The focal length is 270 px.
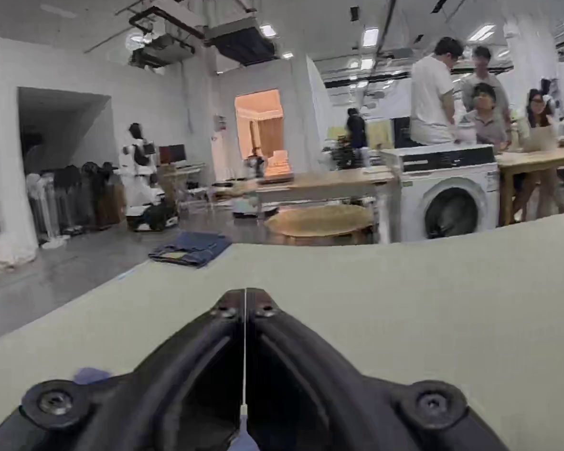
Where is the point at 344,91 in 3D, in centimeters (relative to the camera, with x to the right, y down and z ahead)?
(212.8, -420.8, 792.5)

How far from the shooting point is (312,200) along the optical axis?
1559 millimetres

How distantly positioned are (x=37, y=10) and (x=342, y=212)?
6.210 meters

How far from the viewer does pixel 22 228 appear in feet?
7.825

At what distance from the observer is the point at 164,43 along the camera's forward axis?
4159mm

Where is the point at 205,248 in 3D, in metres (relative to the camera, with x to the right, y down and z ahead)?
(-0.279, 0.090, 0.985)

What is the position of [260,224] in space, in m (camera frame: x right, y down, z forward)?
(-0.144, -0.005, 1.891)

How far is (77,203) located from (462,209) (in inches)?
206.98

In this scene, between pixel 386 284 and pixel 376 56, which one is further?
pixel 376 56

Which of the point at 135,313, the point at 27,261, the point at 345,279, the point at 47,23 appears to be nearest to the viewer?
the point at 135,313

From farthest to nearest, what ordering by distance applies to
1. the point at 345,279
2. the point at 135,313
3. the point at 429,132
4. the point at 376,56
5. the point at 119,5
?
1. the point at 376,56
2. the point at 119,5
3. the point at 429,132
4. the point at 345,279
5. the point at 135,313

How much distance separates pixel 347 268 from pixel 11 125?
3994mm

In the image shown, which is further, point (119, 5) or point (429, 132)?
point (119, 5)

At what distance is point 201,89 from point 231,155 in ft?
5.820

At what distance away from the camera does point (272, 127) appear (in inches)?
251.42

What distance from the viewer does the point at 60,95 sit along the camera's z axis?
9.787ft

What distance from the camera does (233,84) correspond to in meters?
5.928

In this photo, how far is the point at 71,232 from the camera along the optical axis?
3.406m

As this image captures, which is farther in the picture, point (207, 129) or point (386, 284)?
point (207, 129)

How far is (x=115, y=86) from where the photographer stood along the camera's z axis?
3875 millimetres

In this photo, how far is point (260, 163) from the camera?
11.948ft

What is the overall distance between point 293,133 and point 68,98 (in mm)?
4810

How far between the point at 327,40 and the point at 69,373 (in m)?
9.356
